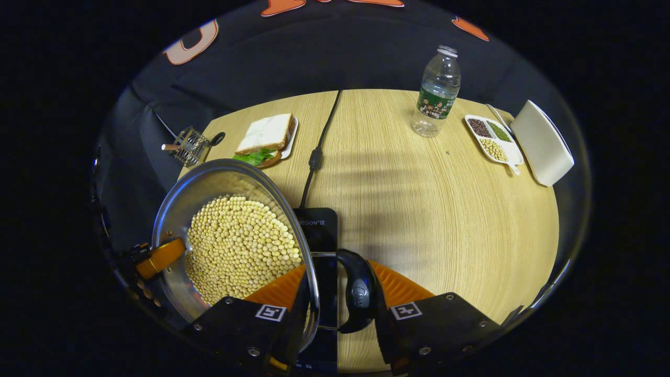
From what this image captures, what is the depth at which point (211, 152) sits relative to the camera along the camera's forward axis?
0.371 metres

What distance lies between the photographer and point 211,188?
0.185 meters

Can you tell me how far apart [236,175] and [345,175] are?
169 millimetres

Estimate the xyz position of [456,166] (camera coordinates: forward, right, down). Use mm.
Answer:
(247, 228, -80)

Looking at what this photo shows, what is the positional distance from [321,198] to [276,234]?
0.376ft

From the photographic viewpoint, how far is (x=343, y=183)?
272 mm

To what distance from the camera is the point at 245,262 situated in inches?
6.70

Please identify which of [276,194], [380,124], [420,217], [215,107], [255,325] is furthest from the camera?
[215,107]

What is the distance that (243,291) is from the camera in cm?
16.0

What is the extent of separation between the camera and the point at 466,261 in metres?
0.191

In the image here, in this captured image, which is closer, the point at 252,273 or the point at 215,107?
the point at 252,273

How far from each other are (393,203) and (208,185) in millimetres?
261

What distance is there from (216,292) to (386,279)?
0.713ft

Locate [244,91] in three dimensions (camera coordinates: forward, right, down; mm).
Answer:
(438, -319, -471)

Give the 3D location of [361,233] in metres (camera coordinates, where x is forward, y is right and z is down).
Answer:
(0.238, 0.043, 0.046)

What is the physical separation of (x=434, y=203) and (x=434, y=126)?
171mm

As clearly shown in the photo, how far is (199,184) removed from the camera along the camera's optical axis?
0.174m

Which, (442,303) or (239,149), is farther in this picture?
(239,149)

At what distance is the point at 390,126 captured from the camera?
0.303 meters

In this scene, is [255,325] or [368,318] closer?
[255,325]

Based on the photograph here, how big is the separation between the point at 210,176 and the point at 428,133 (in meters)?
0.372

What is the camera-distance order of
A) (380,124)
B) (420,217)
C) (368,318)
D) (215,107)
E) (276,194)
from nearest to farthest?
1. (368,318)
2. (276,194)
3. (420,217)
4. (380,124)
5. (215,107)

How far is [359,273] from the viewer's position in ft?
0.364
